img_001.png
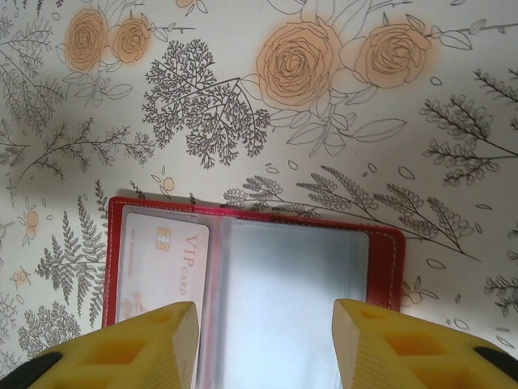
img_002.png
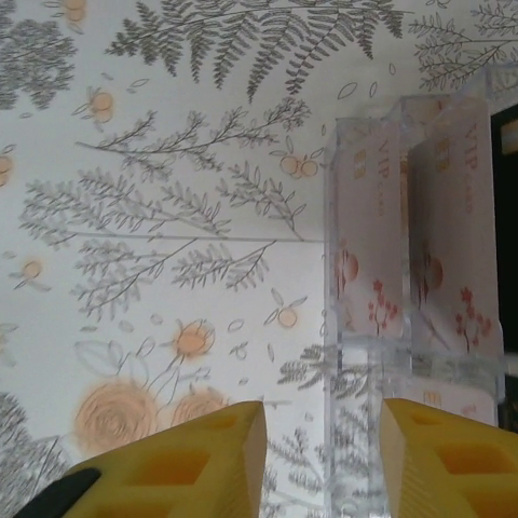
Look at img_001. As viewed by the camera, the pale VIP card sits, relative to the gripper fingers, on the left.
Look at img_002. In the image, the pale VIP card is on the right.
